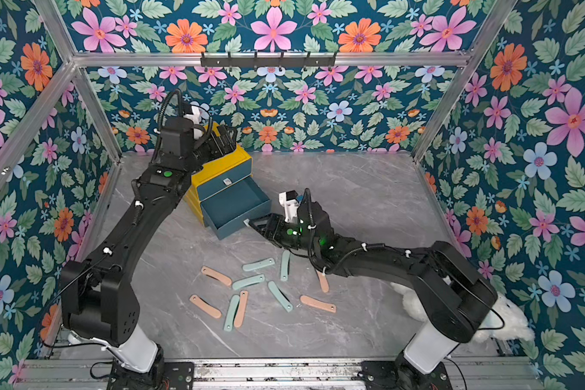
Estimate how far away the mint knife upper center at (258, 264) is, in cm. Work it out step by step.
Real size ≈ 9.6 cm
Endpoints: (243, 268), (274, 260)
Apparent size = √((274 - 243)² + (268 - 260)²) = 32 px
Focal length ≈ 320 px
Distance from the camera = focal length · real size / apparent size = 320 · 9.6 / 32 = 96.0 cm
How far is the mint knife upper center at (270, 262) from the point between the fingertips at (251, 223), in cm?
16.1
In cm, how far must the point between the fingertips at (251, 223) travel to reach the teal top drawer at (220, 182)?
14.2
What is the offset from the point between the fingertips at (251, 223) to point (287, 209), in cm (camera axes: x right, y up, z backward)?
9.3, 4.2, 4.7
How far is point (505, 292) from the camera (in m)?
0.855
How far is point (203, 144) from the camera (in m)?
0.717
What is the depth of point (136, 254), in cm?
50.4
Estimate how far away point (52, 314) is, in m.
0.891
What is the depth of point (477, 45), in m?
0.908
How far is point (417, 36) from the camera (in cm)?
91.2
